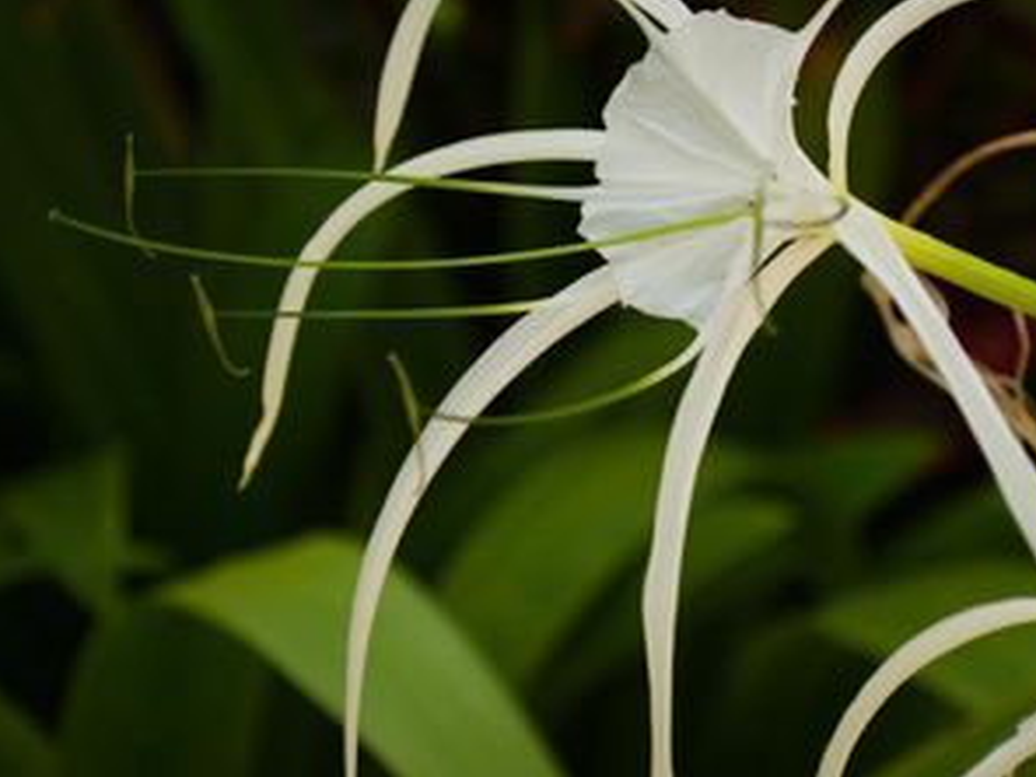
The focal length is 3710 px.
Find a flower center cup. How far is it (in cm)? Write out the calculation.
Position in the image: (705, 166)
Endpoints: (663, 316), (740, 19)
Size in pixels = sqrt((740 - 663)**2 + (316 - 19)**2) = 307 px
Real size ~ 4.0 cm
Distance = focal length * real size / size in pixels = 3710 * 4.0 / 307 = 48.3 cm
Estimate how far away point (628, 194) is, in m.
0.49
